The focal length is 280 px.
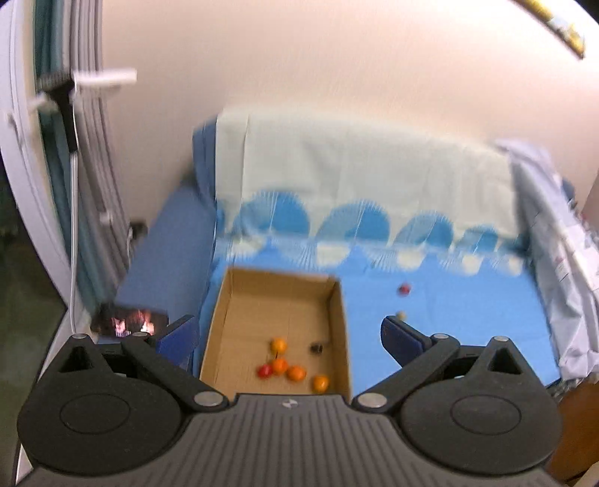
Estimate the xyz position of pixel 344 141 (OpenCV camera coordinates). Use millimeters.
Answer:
(166, -344, 825)

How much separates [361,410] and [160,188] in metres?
1.195

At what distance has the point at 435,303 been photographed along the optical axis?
0.812 m

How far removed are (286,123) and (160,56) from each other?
21.55 inches

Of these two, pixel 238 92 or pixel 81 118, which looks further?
pixel 238 92

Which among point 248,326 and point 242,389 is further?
point 248,326

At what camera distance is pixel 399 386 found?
0.065 m

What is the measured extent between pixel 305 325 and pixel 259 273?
0.177 meters

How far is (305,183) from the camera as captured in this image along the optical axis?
878mm

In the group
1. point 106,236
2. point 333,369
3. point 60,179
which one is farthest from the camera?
point 106,236

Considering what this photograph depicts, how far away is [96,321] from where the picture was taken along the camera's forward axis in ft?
1.444

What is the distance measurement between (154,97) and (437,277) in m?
1.227

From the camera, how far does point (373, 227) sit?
97.1 centimetres

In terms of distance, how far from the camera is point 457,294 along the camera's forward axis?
2.782 ft

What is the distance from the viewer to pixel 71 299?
0.743m

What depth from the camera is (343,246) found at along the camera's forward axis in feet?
3.174

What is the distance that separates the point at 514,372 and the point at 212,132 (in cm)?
88.6

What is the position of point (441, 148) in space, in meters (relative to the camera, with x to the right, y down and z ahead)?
(0.529, -0.363, 0.843)

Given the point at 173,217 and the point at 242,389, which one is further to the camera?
the point at 173,217

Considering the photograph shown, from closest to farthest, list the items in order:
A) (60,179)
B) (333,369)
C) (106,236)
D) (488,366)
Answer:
(488,366) → (333,369) → (60,179) → (106,236)

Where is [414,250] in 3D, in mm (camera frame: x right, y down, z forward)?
(467, -2, 1000)

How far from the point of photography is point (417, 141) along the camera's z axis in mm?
831
